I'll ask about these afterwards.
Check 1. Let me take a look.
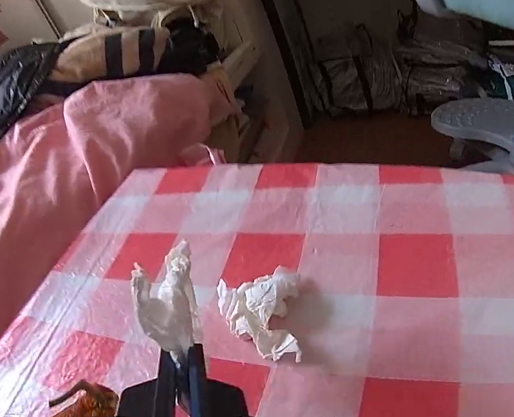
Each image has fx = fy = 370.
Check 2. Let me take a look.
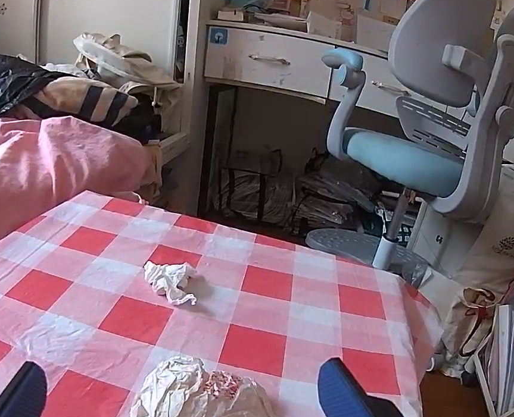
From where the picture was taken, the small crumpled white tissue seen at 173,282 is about 35.9 centimeters away.
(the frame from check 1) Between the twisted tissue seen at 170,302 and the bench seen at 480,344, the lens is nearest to the twisted tissue.
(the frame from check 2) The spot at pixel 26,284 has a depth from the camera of 32.2 centimeters.
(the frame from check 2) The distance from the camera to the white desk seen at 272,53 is 112.8 centimeters.
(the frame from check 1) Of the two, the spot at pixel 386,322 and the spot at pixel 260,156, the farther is the spot at pixel 260,156.
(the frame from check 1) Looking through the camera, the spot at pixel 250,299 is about 22.3 centimeters away.
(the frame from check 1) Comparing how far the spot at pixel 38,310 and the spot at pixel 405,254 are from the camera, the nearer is the spot at pixel 405,254.
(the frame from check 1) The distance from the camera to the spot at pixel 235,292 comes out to 23.2 centimeters.
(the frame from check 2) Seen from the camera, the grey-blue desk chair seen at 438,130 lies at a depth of 70.2 centimeters.
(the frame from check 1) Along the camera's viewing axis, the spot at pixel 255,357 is 21.1 centimeters out.
